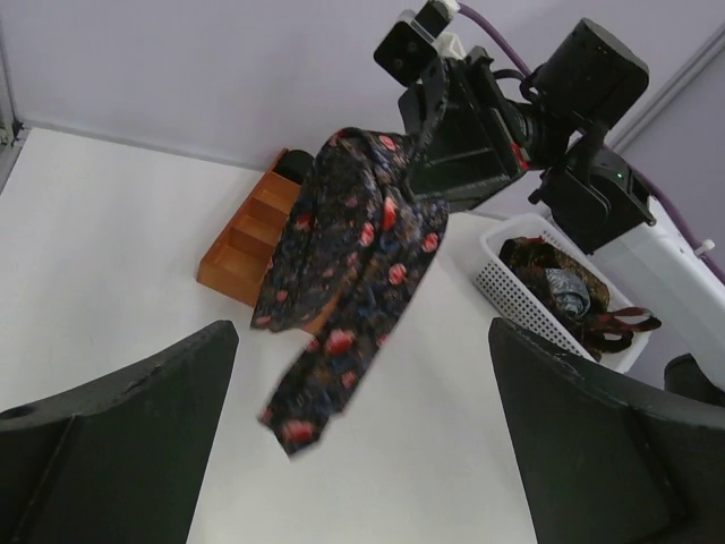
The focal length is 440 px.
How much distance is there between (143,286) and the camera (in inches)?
24.12

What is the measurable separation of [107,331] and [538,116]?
21.41 inches

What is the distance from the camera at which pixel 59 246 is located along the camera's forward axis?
60.0 cm

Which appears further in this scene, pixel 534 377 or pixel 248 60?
pixel 248 60

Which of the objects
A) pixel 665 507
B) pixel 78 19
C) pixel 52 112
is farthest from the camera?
pixel 52 112

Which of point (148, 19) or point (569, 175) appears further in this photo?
point (148, 19)

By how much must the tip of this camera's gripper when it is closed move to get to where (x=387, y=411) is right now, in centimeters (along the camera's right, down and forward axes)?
(3.5, 18.7, 49.1)

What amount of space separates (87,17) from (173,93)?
0.481ft

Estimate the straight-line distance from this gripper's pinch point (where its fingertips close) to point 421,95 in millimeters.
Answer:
236

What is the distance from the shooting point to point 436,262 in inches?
35.72

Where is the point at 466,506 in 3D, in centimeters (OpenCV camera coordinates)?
(13.9, 32.2, 59.8)

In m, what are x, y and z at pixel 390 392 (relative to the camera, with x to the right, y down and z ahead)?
(0.038, 0.183, 0.663)

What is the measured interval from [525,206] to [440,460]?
75.0 centimetres

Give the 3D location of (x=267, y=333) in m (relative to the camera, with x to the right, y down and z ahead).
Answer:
(-0.142, 0.091, 0.644)

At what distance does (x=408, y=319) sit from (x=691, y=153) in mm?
671

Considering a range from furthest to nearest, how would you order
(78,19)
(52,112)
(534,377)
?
1. (52,112)
2. (78,19)
3. (534,377)

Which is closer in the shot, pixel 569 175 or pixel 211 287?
pixel 569 175

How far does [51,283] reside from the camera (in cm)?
56.3

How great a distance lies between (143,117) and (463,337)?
26.84 inches

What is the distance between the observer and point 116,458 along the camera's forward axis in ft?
0.259

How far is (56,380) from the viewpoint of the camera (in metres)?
0.495

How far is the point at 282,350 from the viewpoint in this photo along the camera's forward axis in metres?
0.636

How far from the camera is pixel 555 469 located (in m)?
0.098

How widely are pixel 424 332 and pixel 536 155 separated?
482 millimetres

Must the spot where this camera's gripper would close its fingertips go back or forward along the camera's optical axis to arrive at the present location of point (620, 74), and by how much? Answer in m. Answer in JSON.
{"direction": "forward", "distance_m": 0.150}

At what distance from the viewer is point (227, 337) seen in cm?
14.0

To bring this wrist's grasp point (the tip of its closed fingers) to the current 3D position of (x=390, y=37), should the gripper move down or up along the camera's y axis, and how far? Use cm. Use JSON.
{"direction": "up", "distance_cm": 19.7}
